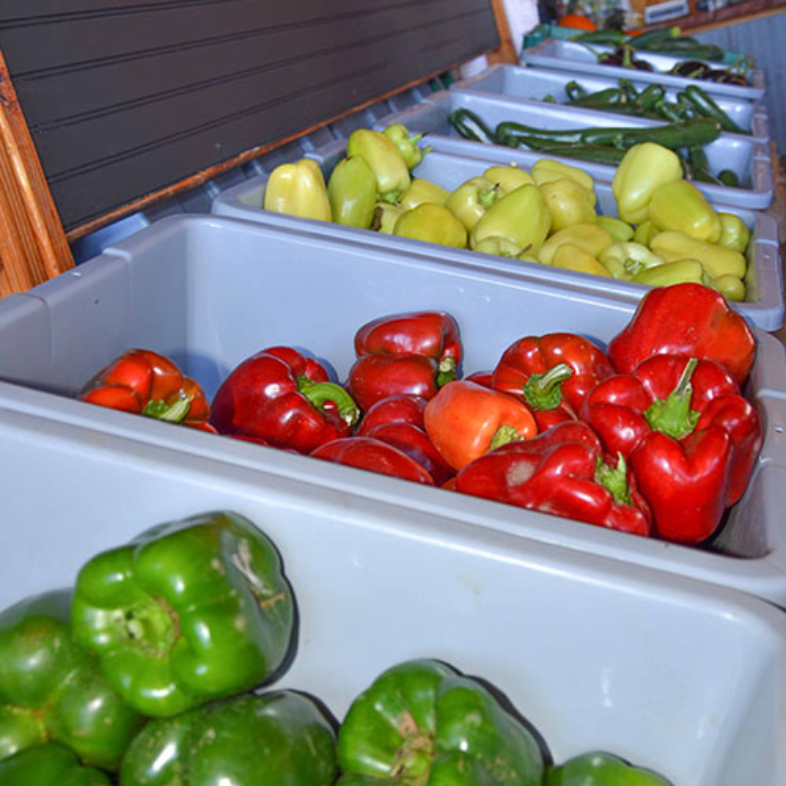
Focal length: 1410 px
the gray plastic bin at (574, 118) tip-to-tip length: 19.3 in
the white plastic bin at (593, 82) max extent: 18.8 in
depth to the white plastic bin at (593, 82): 85.0 in
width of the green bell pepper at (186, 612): 3.5 in
